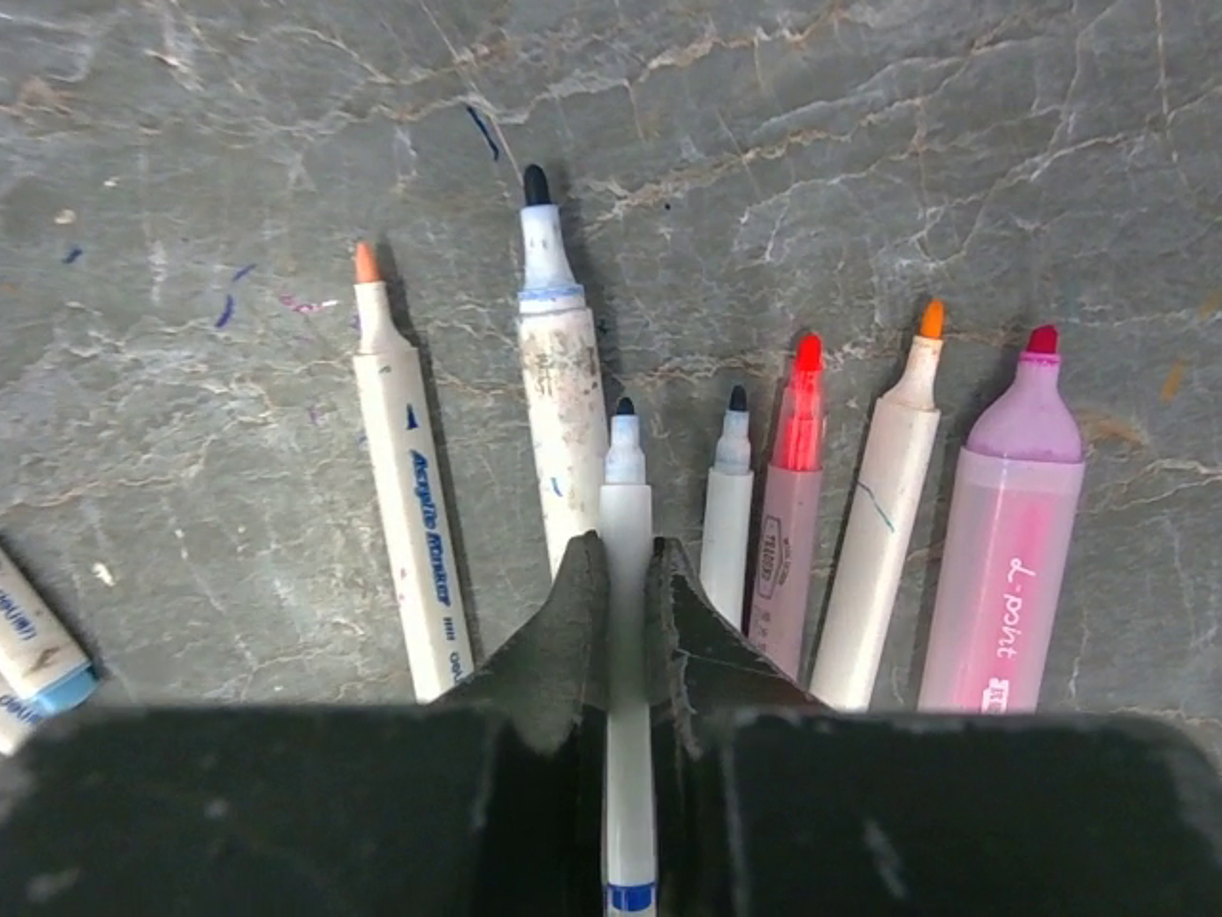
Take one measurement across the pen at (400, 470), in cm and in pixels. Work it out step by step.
True span ≈ 1.3 cm
Opposite edges: (375, 475), (438, 464)
Apparent span = sqrt((438 - 375)^2 + (475 - 464)^2) = 64 px
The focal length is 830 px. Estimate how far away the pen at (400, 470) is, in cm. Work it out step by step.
Distance from the camera = focal length * true span / apparent span = 830 * 1.3 / 64 = 16.9 cm
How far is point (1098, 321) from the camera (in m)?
0.162
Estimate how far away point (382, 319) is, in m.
0.158
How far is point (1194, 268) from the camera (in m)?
0.160
